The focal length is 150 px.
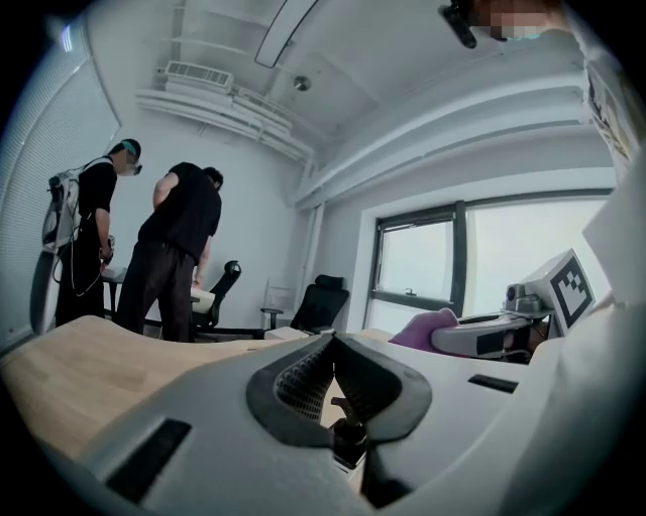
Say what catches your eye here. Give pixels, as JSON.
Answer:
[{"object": "large window", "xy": [524, 262]}]

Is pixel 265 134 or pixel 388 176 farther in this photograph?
pixel 265 134

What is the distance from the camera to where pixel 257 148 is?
6.370 feet

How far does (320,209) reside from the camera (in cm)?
202.2

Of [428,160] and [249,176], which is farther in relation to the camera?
[249,176]

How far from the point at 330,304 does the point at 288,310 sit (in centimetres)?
91.9

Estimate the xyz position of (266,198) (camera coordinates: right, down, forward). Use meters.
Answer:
(-0.904, -0.939, 2.058)

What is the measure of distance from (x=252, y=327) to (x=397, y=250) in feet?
6.77

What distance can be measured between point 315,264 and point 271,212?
3.299ft

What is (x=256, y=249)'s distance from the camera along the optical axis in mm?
1978

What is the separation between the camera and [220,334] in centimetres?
158.3

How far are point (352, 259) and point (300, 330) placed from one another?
2.991 feet

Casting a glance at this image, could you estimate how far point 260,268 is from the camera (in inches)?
78.79

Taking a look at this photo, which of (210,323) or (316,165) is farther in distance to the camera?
(316,165)

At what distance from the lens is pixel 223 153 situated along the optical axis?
5.425 ft

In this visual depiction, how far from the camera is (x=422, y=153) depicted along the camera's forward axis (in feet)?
2.98

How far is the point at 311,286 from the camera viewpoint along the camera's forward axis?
1730 mm

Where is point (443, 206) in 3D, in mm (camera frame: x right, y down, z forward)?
(1065, -524, 1191)
